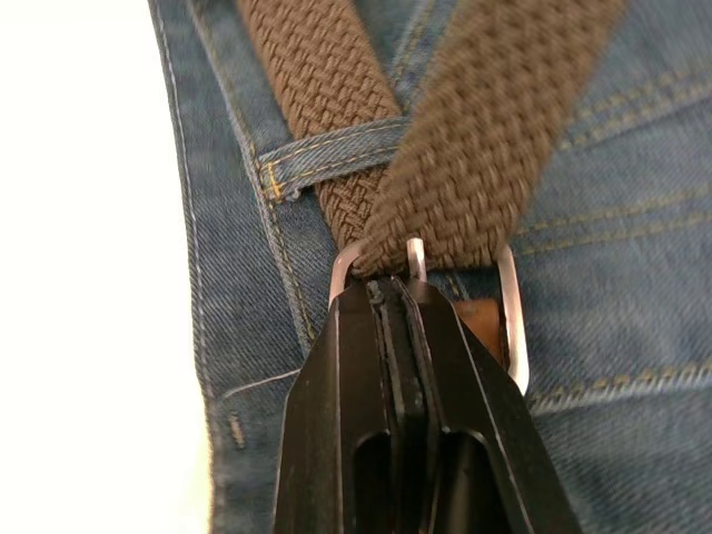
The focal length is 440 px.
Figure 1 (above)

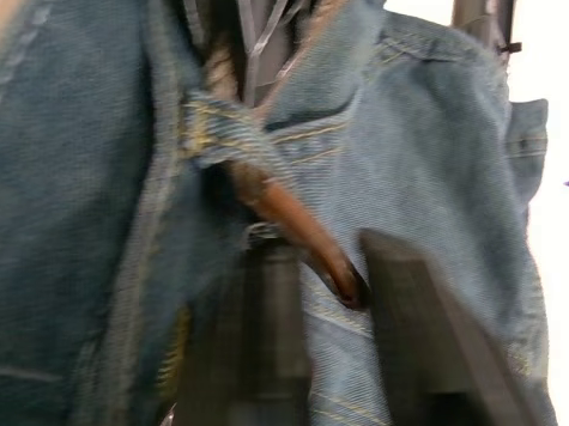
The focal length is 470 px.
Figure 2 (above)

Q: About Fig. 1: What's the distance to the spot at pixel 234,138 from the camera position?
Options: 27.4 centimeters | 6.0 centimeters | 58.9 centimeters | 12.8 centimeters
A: 12.8 centimeters
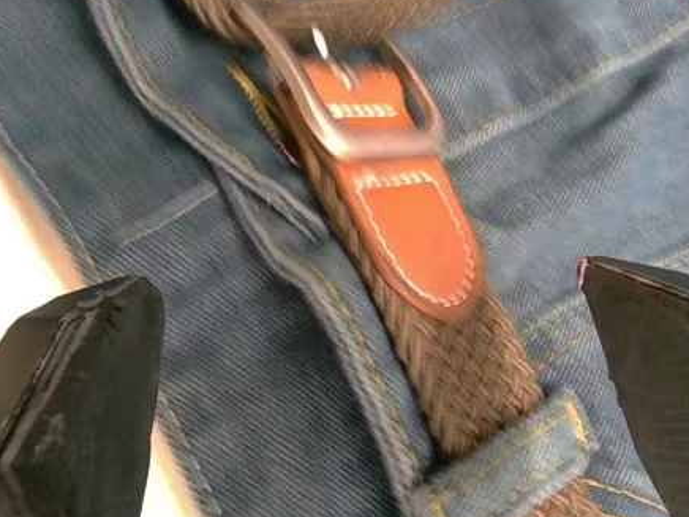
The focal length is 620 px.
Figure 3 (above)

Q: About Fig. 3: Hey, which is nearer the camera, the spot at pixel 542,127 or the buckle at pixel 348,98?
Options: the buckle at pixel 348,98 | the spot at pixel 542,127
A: the buckle at pixel 348,98
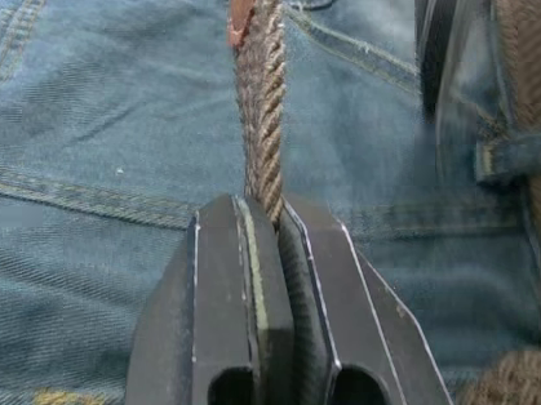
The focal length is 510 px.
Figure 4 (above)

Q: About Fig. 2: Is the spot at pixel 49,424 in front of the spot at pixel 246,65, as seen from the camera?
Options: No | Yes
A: Yes
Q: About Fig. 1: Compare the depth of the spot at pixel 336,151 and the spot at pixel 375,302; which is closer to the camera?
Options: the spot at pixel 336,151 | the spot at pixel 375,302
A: the spot at pixel 375,302
